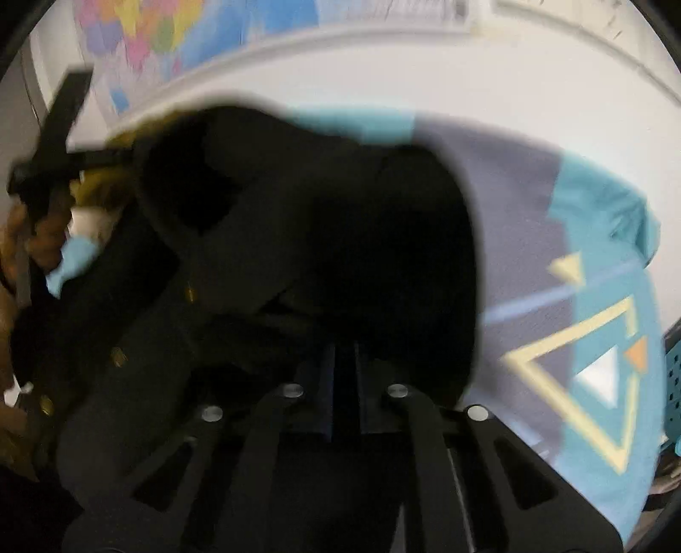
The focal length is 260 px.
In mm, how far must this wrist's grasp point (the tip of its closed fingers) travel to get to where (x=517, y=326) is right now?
105

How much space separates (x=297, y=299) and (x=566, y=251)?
0.718 ft

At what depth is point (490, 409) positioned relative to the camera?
0.350 feet

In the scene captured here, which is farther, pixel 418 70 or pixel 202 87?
pixel 202 87

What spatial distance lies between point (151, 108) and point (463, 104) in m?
0.55

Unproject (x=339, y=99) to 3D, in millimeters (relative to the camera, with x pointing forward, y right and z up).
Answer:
(244, -3, 197)

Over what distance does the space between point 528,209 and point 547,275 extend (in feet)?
0.28

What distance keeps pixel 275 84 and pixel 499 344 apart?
34.7 centimetres

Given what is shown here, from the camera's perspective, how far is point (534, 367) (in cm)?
11.3

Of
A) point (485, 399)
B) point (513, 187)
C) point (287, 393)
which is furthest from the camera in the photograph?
point (513, 187)

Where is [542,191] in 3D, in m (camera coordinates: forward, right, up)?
(0.198, 0.204, 0.087)

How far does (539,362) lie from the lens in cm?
11.4

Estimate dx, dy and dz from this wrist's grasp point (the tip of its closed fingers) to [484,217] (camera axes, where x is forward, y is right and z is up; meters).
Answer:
(0.069, 0.121, 0.087)

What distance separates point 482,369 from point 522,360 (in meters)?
0.03

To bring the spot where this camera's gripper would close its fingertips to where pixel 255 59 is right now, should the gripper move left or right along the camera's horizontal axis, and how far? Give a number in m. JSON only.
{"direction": "left", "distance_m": 0.109}

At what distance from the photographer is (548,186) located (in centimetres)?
19.3

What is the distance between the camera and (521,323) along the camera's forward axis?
0.432 feet

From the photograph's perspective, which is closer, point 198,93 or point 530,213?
point 530,213

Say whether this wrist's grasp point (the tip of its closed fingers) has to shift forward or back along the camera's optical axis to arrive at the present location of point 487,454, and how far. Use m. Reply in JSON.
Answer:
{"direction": "back", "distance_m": 0.080}

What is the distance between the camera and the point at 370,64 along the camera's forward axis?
19.7cm

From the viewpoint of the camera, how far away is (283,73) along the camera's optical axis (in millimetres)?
235

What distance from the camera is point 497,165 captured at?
211 mm

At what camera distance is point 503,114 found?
18.0 cm

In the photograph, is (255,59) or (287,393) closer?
(287,393)

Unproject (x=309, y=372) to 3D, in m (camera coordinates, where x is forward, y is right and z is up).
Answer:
(0.093, -0.013, -0.036)

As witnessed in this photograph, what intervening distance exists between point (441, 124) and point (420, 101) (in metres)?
0.03

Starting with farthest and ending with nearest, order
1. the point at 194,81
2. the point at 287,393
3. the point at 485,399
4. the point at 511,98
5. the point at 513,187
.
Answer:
the point at 194,81
the point at 513,187
the point at 511,98
the point at 485,399
the point at 287,393
